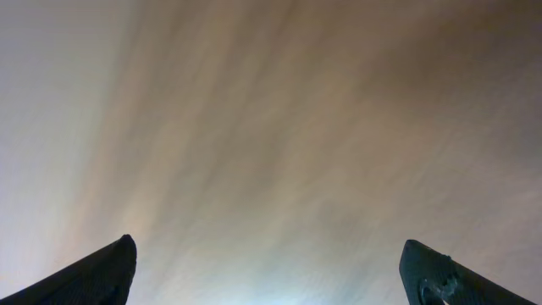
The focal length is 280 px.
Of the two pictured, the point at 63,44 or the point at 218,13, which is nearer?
the point at 218,13

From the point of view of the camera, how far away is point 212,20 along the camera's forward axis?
0.28 m

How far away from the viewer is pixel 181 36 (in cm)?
30.5

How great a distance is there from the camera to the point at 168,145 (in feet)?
0.97

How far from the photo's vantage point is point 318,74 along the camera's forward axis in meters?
0.20

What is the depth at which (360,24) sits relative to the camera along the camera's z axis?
0.595 feet

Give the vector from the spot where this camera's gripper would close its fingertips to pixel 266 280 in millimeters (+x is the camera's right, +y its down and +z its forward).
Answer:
(-1, 61, 107)

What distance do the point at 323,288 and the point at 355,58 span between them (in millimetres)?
151

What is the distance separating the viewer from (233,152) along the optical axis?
0.24m

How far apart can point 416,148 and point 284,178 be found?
0.09 meters

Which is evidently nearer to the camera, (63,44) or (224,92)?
(224,92)

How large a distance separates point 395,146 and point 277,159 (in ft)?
0.28

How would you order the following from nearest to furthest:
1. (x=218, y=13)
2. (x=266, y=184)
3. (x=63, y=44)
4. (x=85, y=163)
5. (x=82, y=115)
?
(x=266, y=184) < (x=218, y=13) < (x=63, y=44) < (x=82, y=115) < (x=85, y=163)

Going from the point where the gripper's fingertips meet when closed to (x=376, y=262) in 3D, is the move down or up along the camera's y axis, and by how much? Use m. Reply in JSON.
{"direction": "down", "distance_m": 0.030}

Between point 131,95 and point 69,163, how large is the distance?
0.15m

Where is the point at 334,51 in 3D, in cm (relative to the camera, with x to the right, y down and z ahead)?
(4.6, -7.0, 19.0)

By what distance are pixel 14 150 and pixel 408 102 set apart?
1.442 feet

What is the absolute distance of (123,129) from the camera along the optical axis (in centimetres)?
35.8

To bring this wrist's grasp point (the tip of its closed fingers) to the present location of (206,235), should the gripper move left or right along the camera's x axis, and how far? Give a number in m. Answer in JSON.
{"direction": "left", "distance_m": 0.055}

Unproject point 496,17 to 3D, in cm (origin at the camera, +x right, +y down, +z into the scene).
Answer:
(11.7, -6.9, 13.9)

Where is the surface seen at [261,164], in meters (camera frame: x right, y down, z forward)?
(-0.006, 0.010, 0.218)

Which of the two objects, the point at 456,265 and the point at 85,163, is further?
the point at 85,163

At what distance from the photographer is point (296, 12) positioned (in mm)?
214

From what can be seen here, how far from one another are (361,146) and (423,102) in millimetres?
42

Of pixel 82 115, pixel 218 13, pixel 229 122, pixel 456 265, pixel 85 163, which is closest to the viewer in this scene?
pixel 456 265

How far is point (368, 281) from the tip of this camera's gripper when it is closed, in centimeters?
9.8

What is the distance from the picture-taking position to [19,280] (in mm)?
416
